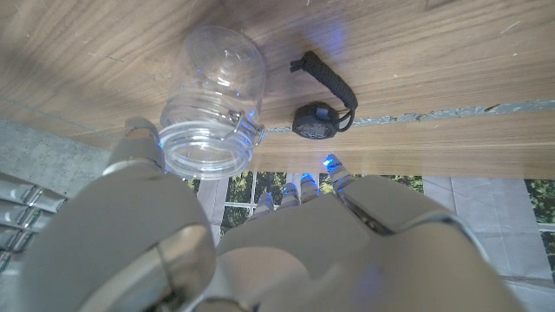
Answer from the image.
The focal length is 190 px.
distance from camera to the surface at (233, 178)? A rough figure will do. 68 centimetres
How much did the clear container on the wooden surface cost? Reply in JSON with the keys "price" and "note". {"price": null, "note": "I can't tell the price from the photo."}
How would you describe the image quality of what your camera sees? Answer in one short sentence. The picture is somewhat soft and hazy, with low contrast.
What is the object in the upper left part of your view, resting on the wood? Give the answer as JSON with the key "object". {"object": "clear jar"}
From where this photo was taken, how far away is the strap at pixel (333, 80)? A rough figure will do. 18 centimetres
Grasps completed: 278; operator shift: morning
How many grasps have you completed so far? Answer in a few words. 278 grasps
